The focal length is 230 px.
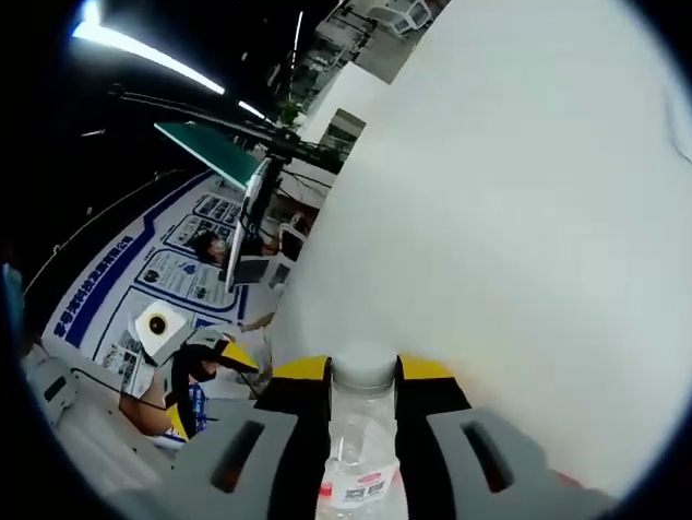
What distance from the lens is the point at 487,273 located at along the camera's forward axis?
4.71 inches

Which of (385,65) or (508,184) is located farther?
(385,65)

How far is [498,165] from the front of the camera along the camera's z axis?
12.5 centimetres

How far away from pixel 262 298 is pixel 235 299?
0.306 meters

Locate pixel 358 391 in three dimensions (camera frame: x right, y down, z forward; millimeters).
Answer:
(5, 64, 98)

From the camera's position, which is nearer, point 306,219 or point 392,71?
point 306,219

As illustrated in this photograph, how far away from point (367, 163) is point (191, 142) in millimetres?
355

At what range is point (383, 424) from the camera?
5.91 inches

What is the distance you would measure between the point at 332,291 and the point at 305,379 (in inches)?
8.71

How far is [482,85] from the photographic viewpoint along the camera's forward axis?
14.3cm

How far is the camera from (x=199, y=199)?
329.4 cm

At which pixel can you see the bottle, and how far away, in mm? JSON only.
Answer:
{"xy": [362, 435], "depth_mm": 164}

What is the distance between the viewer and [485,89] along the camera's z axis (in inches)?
5.52

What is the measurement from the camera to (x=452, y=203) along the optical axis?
160 millimetres

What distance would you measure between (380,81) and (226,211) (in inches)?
123.64

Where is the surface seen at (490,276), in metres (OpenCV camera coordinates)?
(0.085, 0.011, 0.117)

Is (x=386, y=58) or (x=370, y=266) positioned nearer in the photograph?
(x=370, y=266)

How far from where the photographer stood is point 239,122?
1.467ft
